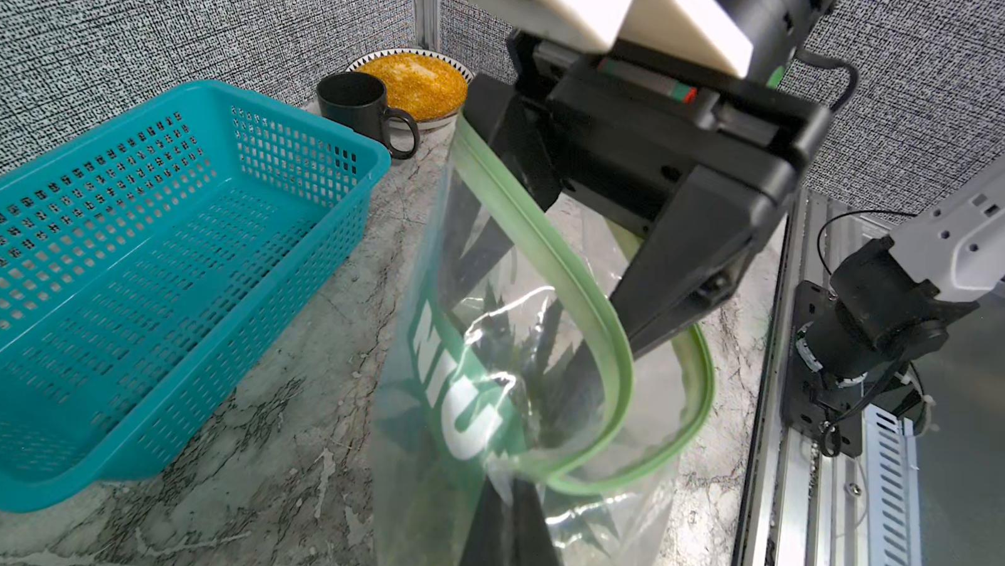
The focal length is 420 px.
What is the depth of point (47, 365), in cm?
35.4
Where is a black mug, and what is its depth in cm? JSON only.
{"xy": [364, 92], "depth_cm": 54.2}
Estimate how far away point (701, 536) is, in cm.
34.5
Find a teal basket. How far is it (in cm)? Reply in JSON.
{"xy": [93, 293], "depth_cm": 40.1}
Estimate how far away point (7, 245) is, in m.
0.352
